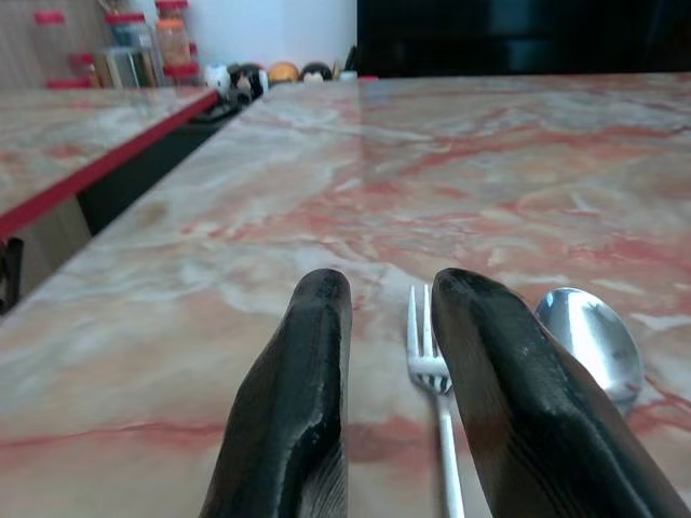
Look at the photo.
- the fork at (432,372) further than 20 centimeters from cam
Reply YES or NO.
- NO.
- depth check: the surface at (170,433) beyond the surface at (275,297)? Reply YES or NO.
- NO.
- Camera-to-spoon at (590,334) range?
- About 15.9 centimeters.
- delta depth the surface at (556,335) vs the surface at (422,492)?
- About 3.3 centimeters.
